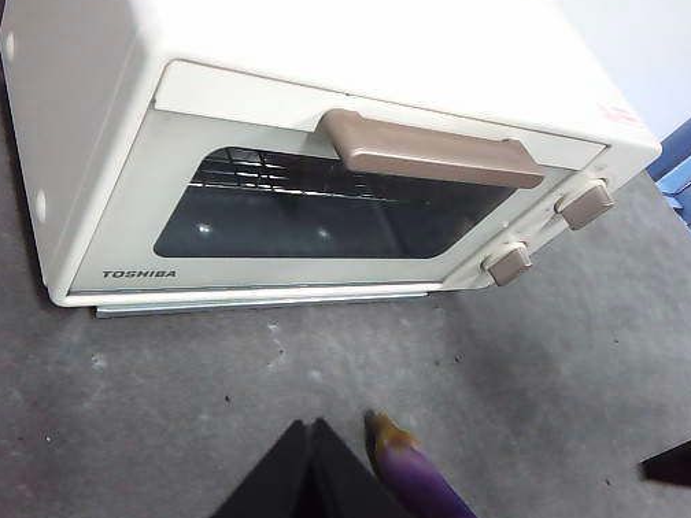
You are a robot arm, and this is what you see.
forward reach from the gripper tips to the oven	7.3 inches
